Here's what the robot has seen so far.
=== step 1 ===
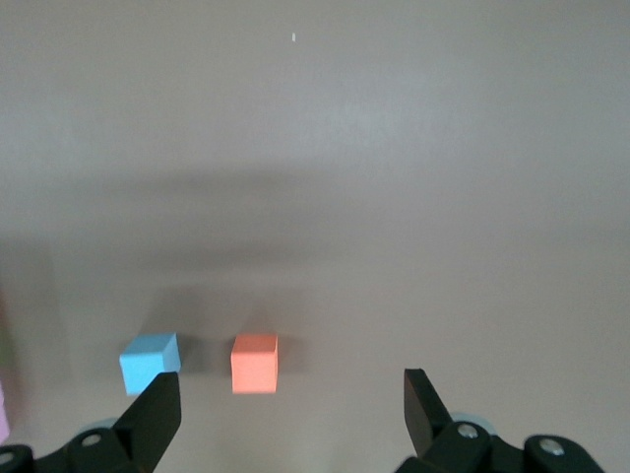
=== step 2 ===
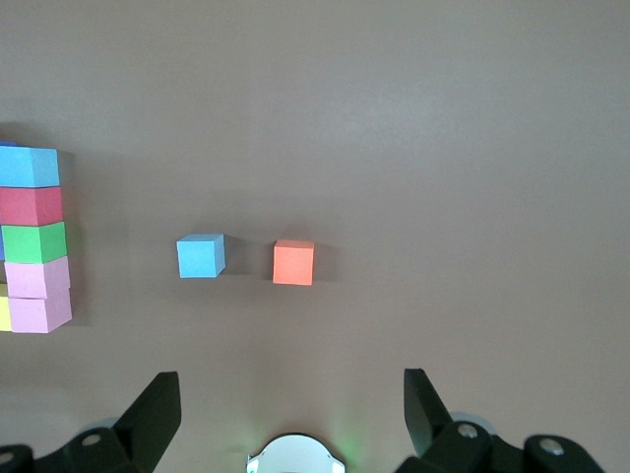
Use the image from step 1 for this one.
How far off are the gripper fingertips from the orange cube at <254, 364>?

15.5 in.

